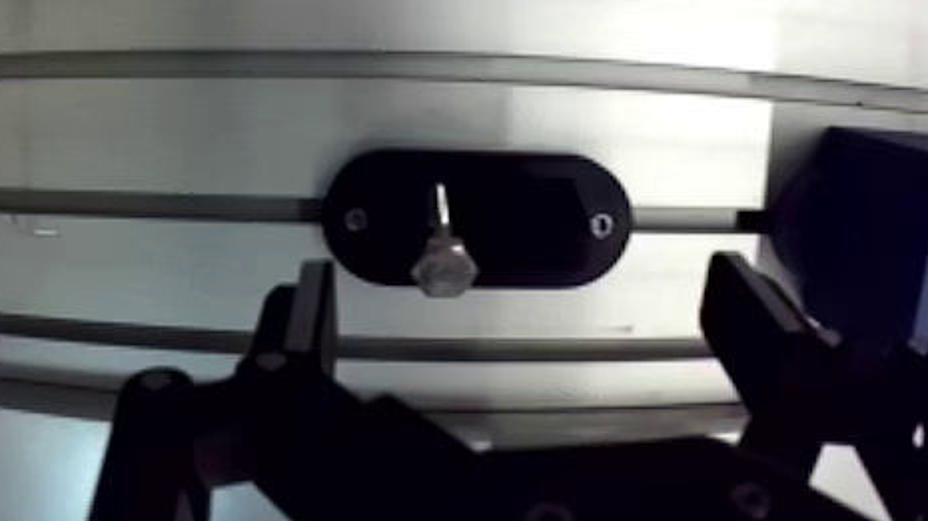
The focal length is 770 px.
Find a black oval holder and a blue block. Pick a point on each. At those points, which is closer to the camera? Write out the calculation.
Black oval holder: pixel (545, 218), depth ≈ 24.5 cm
Blue block: pixel (925, 258), depth ≈ 19.1 cm
Comparison: 19.1 < 24.5
Answer: blue block
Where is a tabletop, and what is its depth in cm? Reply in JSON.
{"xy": [146, 6], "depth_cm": 24.7}
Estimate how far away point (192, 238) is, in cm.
26.2
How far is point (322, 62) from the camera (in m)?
0.256
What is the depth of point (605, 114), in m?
0.253
